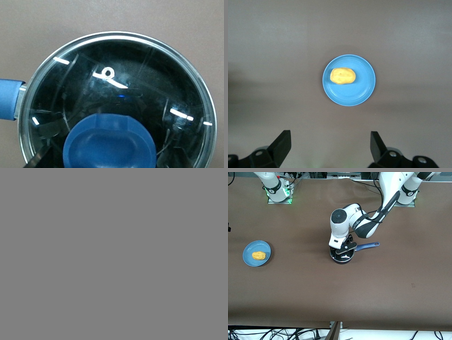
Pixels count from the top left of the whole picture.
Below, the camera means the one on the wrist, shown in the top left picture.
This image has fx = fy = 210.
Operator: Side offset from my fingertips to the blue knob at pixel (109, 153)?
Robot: left by 0.001 meters
